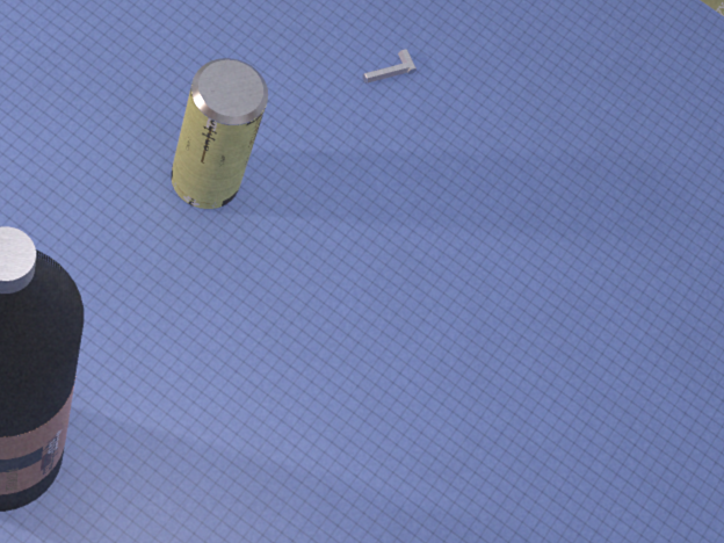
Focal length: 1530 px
[request] Which one is closer to the lens, the can at <218, 132> or the bottle at <0, 369>, in this image?
[reply] bottle
[request] What's the z-distance of pixel <648, 498> from the camera? Use mm.
[reply] 1128
[request] how far between the hex key at <392, 70> and the can at <218, 132>
Use mm.
[reply] 233
[request] Depth estimate for the hex key at <392, 70>, please. Use mm.
[reply] 1228
[request] Give the depth of pixel <500, 20> relative to the camera. Use mm.
[reply] 1284
[request] Which is closer: pixel <326, 56>, pixel <81, 419>?
[reply] pixel <81, 419>
